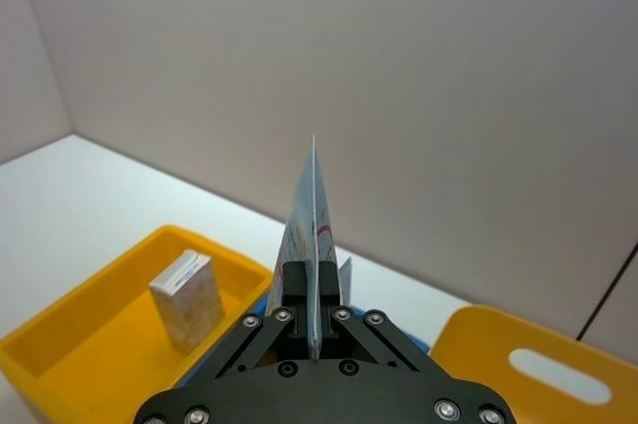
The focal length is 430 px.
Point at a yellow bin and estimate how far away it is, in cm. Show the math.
Pixel: (88, 359)
Edge pixels: (44, 415), (202, 236)
Apparent size = √((202 - 44)² + (415 - 236)²) = 239 px
Physical size ≈ 24.3 cm
Depth = focal length · physical size / apparent size = 430 · 24.3 / 239 = 43.7 cm
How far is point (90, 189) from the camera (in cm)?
73.8
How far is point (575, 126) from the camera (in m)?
0.344
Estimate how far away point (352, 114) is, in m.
0.468
